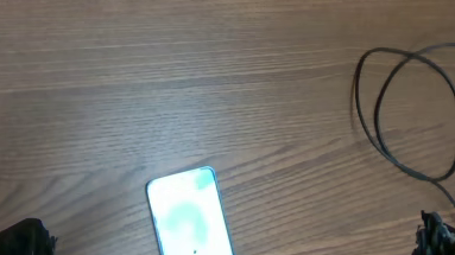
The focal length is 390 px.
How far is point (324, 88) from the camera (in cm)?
52.1
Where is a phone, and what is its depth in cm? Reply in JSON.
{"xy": [182, 195], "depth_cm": 41.3}
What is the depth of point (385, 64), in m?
0.569
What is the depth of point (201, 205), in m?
0.418
